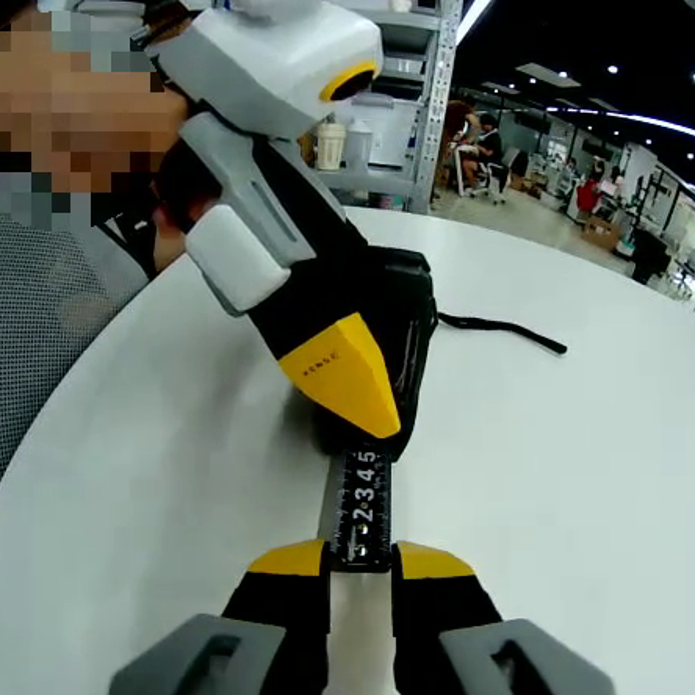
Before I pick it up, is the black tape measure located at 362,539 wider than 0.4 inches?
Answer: yes
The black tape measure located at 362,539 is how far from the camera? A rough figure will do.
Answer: 4 inches
